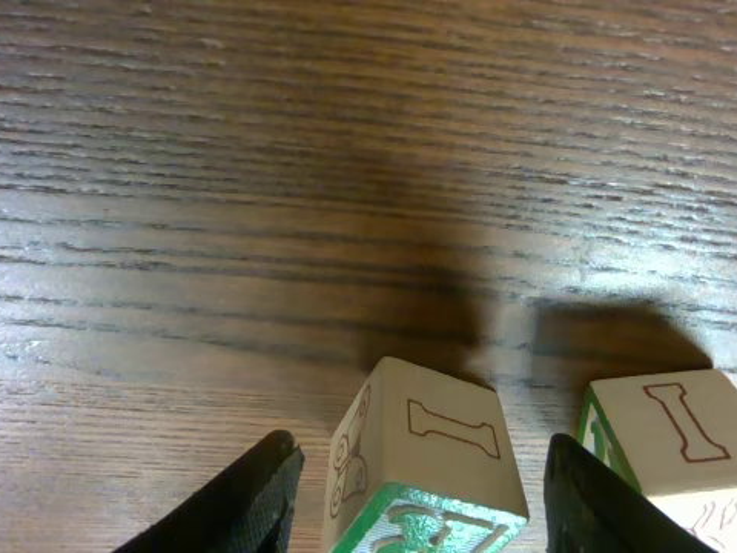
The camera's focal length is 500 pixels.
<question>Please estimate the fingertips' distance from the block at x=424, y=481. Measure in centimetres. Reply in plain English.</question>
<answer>The block at x=424, y=481 lies roughly 1.5 centimetres from the fingertips.</answer>
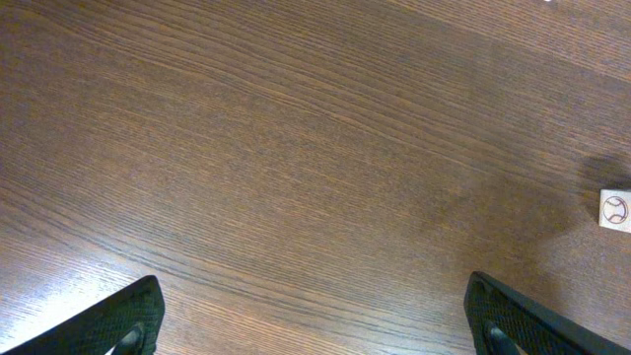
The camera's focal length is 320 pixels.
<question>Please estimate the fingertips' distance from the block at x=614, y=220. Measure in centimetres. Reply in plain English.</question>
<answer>The block at x=614, y=220 lies roughly 28.0 centimetres from the fingertips.</answer>
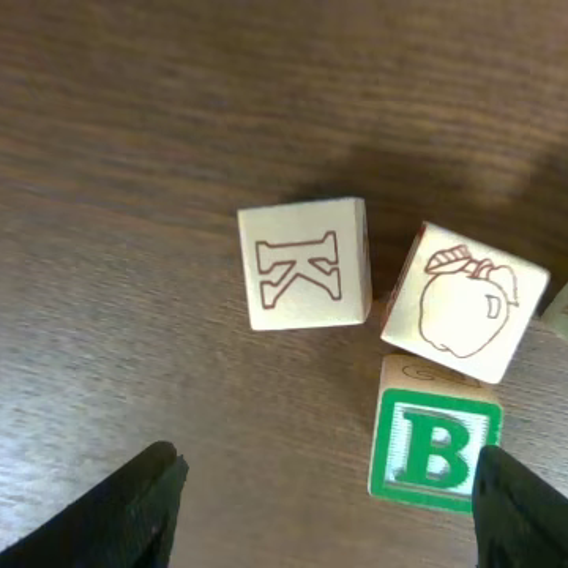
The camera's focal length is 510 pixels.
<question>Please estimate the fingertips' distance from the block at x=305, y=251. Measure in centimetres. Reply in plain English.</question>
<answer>The block at x=305, y=251 lies roughly 5.2 centimetres from the fingertips.</answer>
